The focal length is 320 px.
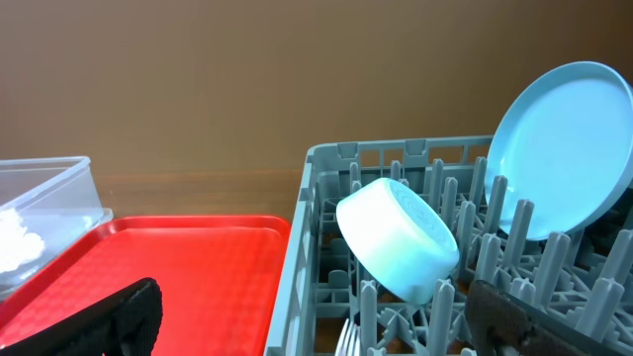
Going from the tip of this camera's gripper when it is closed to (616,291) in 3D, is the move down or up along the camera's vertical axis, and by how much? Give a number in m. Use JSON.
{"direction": "down", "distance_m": 0.043}

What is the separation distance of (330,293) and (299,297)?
81mm

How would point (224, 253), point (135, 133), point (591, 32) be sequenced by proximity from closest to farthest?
point (224, 253) → point (591, 32) → point (135, 133)

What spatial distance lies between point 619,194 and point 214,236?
44.3 cm

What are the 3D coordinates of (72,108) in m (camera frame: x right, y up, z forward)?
(-0.474, 0.135, 0.626)

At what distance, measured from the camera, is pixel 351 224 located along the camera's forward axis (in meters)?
0.273

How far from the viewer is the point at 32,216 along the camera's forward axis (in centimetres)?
39.6

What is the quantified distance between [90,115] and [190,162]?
21.3 centimetres

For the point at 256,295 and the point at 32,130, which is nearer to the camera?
the point at 256,295

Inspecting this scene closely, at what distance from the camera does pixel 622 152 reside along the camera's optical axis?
285 millimetres

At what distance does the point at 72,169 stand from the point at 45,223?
79mm

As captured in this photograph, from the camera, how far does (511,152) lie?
0.409 m

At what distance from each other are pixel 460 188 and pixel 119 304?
0.457m

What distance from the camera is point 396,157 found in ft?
1.537

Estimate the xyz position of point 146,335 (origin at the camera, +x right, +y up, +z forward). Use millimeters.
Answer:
(-45, -43, 87)

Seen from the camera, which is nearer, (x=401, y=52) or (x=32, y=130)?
(x=401, y=52)

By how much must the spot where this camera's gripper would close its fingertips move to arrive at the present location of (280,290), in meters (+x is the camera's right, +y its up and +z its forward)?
(-0.022, -0.042, 0.123)

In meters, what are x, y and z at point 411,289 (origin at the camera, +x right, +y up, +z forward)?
(0.078, -0.089, 0.254)

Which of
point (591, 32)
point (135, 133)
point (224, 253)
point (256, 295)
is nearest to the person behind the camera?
point (256, 295)

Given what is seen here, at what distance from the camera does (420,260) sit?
0.812 feet

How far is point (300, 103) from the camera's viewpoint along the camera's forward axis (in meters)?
0.582

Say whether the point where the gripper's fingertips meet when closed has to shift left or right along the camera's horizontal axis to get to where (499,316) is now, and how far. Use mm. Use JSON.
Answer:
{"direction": "right", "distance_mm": 46}

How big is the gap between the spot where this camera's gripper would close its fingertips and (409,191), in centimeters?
24.2

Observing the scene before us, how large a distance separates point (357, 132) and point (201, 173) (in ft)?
1.062

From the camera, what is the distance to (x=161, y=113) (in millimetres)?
614

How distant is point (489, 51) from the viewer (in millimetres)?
521

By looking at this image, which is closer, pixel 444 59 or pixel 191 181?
pixel 444 59
